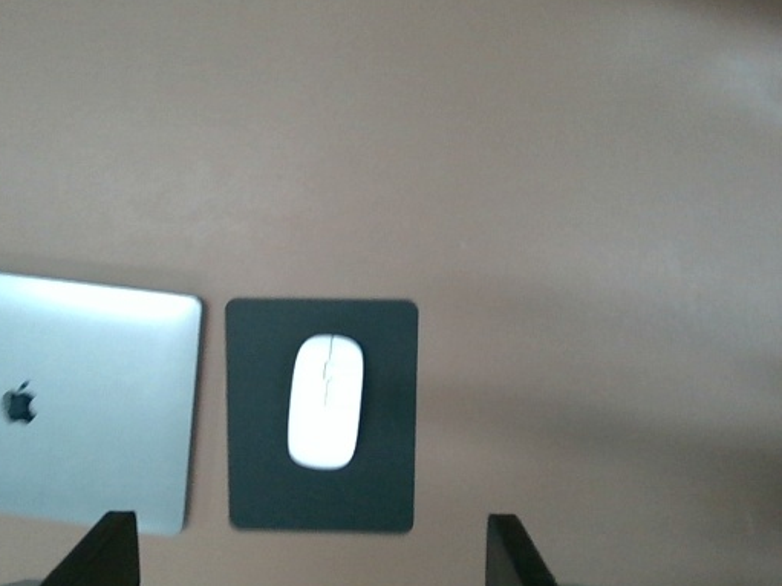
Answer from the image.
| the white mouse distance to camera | 0.49m |
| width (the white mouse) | 0.06m |
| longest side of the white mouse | 0.12m |
